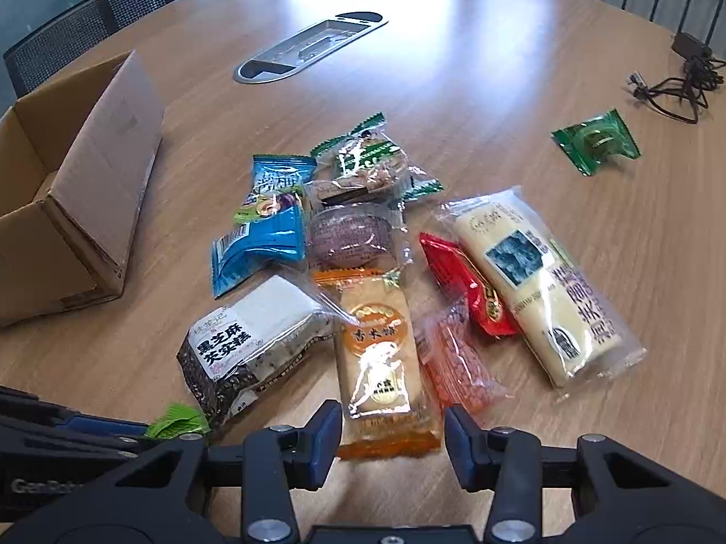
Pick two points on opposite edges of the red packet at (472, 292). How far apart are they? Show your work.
Real size ~ 7.5 cm
Endpoints: (422, 232), (508, 336)
Size in the image = sqrt((508 - 422)**2 + (336 - 232)**2) = 135 px
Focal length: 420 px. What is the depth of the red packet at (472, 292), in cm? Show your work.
Distance from the camera = focal length * real size / size in the image = 420 * 7.5 / 135 = 23.3 cm
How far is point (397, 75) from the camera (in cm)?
37.3
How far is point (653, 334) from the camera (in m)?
0.22
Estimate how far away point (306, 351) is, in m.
0.22
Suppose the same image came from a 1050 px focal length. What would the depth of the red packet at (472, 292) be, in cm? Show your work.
Distance from the camera = focal length * real size / size in the image = 1050 * 7.5 / 135 = 58.3 cm
